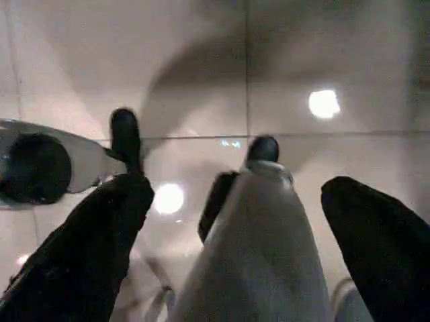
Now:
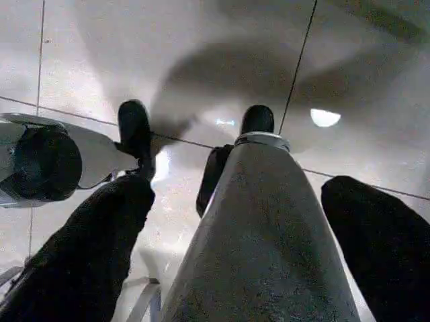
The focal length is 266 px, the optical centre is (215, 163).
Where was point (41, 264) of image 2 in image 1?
on the gripper
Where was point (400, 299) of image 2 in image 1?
on the gripper
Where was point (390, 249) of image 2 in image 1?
on the gripper
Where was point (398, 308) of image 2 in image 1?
on the gripper
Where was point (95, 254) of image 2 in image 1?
on the gripper
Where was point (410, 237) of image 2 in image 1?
on the gripper
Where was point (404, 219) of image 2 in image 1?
on the gripper
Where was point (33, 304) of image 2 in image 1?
on the gripper
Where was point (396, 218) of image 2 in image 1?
on the gripper
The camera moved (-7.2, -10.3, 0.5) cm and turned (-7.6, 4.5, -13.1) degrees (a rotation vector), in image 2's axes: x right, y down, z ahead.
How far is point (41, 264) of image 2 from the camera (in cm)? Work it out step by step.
Match in image 1: it moves with the camera, so can't triangulate
Estimated depth ≈ 5.9 cm
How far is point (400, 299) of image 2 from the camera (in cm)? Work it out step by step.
Match in image 1: it moves with the camera, so can't triangulate
Estimated depth ≈ 6.2 cm
